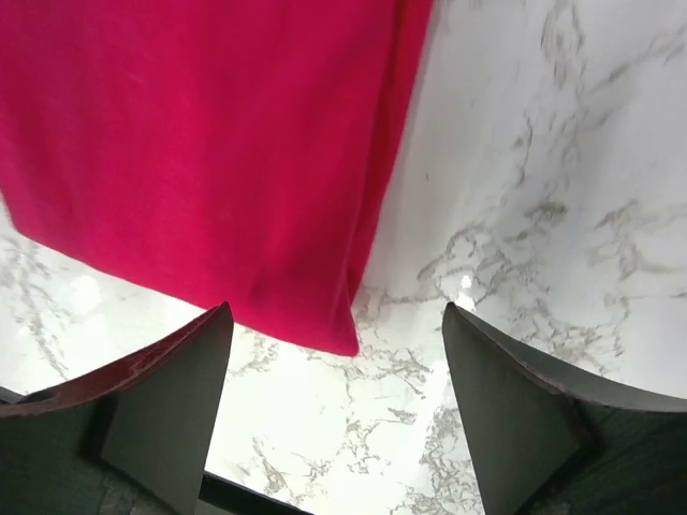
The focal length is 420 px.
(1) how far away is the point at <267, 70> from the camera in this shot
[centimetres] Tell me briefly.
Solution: 13.7 cm, roughly.
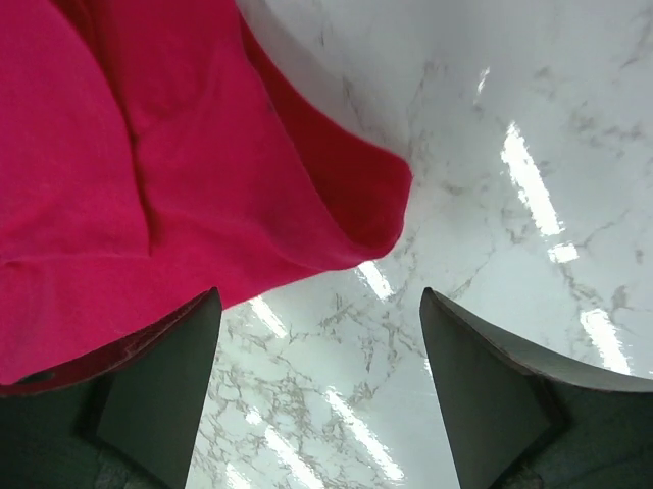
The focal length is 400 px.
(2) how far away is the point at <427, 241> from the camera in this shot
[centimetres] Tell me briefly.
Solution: 18.0 cm, roughly.
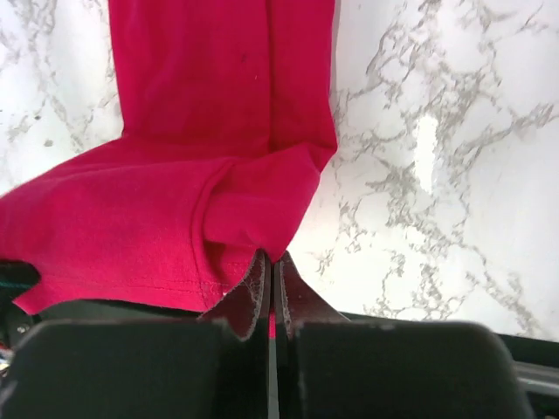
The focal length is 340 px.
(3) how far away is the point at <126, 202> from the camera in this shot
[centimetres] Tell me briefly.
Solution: 15.9 cm, roughly.
